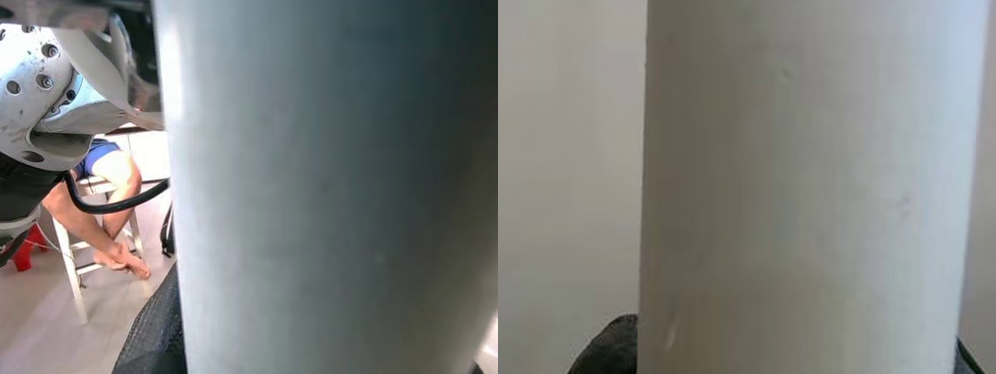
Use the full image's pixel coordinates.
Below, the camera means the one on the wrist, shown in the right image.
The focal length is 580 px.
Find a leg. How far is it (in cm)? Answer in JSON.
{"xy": [812, 295], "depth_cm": 5.4}
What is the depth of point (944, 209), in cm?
5.7
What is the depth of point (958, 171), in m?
0.058
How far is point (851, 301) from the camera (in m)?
0.055
